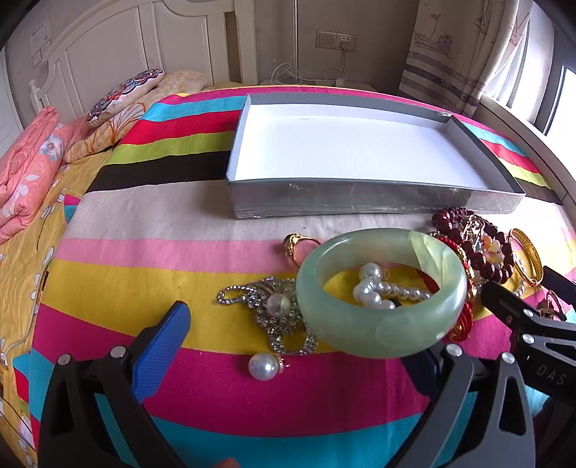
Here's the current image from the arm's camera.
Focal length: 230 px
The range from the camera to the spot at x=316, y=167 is 18.2 centimetres.
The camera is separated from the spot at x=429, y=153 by 21.0 centimetres.
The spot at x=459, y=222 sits 13.1 centimetres from the camera.
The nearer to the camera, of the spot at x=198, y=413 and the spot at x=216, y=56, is the spot at x=198, y=413.
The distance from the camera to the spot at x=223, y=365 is 9.5 centimetres.
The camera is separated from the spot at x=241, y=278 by 12.4 centimetres.
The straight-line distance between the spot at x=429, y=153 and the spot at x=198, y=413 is 29.8 centimetres.
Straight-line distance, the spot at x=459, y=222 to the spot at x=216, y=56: 106.1 centimetres.
